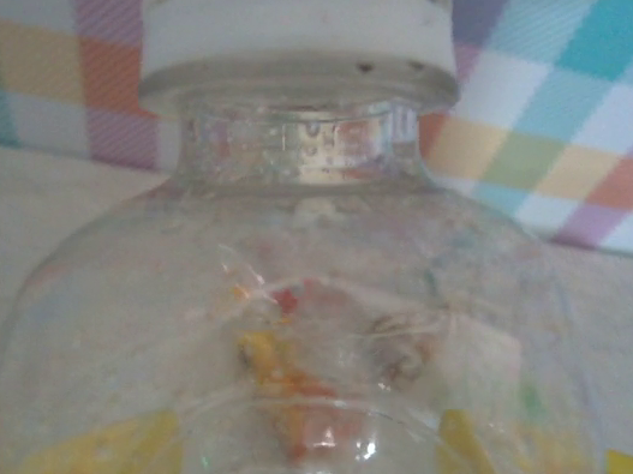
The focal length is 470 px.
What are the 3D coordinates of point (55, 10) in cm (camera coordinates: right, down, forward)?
(-27.1, -23.6, 48.9)

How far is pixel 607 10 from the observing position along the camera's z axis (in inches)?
20.15

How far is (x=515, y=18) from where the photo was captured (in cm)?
51.5

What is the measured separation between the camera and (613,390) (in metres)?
0.58

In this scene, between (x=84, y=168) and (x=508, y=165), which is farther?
(x=508, y=165)

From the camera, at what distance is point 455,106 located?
586mm

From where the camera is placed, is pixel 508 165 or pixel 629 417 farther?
pixel 508 165

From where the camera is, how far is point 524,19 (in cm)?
51.5

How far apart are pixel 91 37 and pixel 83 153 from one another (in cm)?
16.2

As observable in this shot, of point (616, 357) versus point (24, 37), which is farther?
point (616, 357)

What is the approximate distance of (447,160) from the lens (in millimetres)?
648

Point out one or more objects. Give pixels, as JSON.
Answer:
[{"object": "clear white-capped bottle", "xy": [287, 328]}]

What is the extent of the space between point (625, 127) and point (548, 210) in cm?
15.1

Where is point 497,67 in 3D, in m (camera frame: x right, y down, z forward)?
(0.209, -0.195, 0.554)

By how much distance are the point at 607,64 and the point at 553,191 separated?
0.19 m

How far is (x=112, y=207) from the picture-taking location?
57.4 centimetres

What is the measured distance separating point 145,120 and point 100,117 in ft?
0.18

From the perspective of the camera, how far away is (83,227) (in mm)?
541
